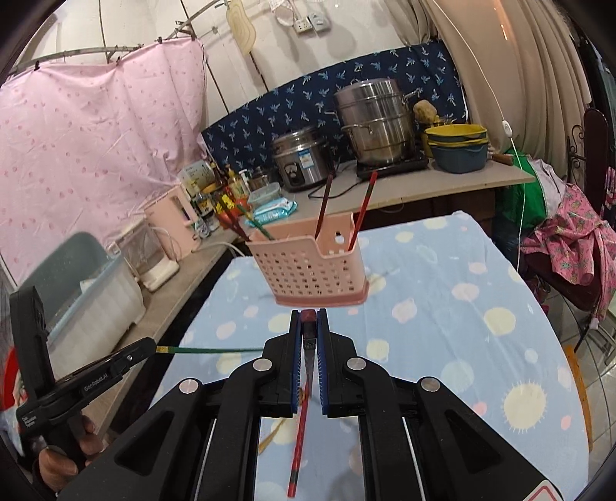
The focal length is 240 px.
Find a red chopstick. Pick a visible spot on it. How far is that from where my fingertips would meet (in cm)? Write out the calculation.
Where the fingertips would meet: pixel (311, 325), depth ≈ 12.9 cm
Red chopstick: pixel (373, 178), depth ≈ 33.3 cm
Ahead = object depth − fingertip depth = 33.3 − 12.9 = 20.4 cm
Right of the fingertips ≈ 9.4 cm
Down from the fingertips ≈ -15.7 cm
Distance = √(ahead² + right² + down²) = √(20.4² + 9.4² + (-15.7)²) = 27.4 cm
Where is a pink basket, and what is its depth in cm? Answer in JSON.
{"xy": [307, 272], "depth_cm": 39.6}
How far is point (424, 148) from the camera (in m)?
0.86
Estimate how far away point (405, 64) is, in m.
0.79
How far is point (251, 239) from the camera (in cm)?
42.1
